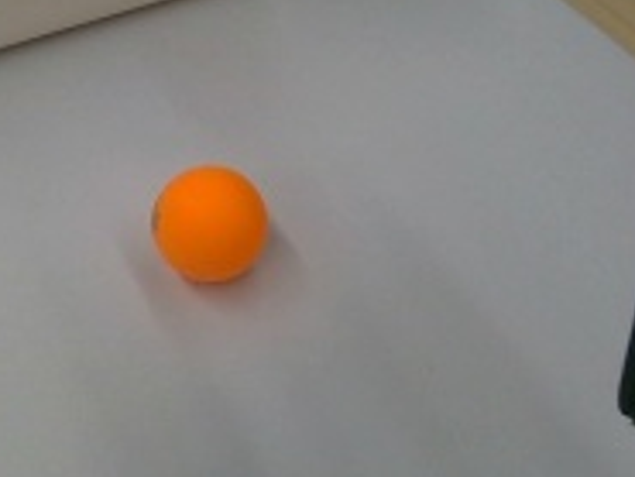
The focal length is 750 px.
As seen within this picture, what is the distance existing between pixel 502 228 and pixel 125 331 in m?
0.15

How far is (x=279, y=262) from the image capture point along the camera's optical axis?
0.28m

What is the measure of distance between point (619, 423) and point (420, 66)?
17.0 centimetres

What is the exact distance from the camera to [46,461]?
0.22m

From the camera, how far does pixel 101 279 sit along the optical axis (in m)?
0.26

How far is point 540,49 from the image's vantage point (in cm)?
36.5

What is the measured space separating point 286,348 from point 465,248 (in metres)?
0.08

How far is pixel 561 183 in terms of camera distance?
1.046 feet

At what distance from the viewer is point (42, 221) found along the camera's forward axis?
271 millimetres

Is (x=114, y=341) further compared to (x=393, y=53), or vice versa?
(x=393, y=53)

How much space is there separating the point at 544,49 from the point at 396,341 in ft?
0.58

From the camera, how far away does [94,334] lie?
248mm

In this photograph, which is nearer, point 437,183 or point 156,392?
point 156,392

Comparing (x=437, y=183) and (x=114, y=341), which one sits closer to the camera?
(x=114, y=341)

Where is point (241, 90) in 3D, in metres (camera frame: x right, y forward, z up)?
(-0.034, 0.325, 0.065)

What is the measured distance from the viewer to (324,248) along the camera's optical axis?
0.28m

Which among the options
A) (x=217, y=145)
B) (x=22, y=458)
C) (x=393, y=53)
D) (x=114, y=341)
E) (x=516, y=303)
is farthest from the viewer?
(x=393, y=53)

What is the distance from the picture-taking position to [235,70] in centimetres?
33.2

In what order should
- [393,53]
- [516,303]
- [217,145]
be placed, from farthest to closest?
[393,53]
[217,145]
[516,303]

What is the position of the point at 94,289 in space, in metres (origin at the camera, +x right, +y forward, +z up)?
(-0.079, 0.258, -0.019)

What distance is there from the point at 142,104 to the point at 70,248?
7.9 centimetres

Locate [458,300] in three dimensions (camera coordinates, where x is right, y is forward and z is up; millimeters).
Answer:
(48, 279, -22)

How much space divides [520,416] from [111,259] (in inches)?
5.79
